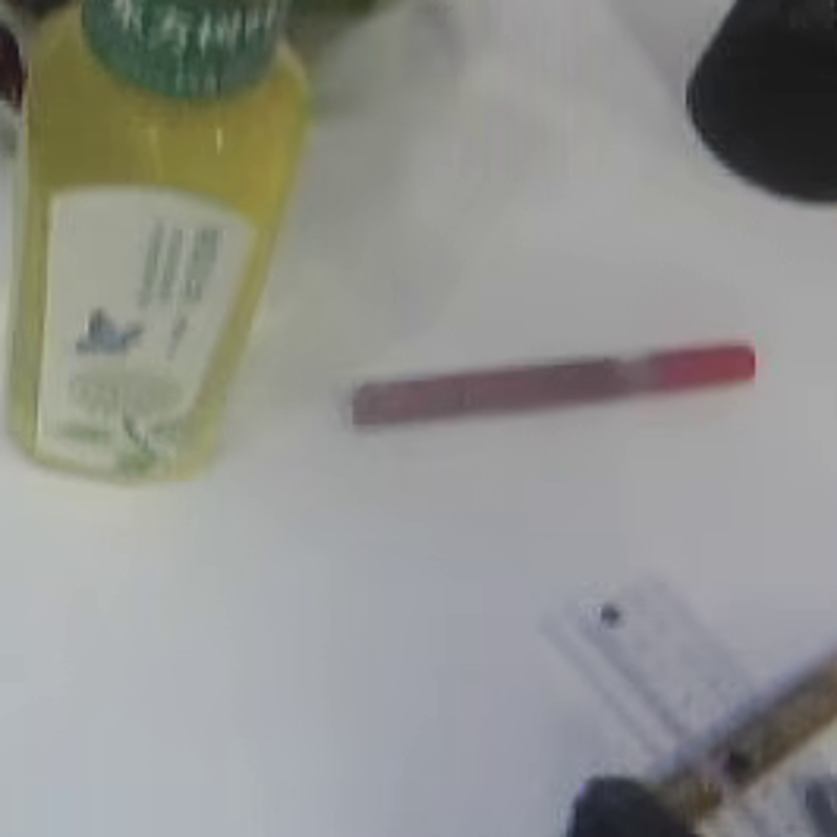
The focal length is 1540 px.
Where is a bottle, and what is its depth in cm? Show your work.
Location: (168, 108)
Edge pixels: (26, 115), (302, 135)
Size in pixels = sqrt((302 - 26)^2 + (135 - 115)^2) = 277 px
True size: about 5.9 cm
Depth = focal length * true size / size in pixels = 1540 * 5.9 / 277 = 32.8 cm
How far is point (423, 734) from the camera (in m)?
0.408
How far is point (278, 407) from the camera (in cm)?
45.4
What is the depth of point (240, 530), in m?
0.431
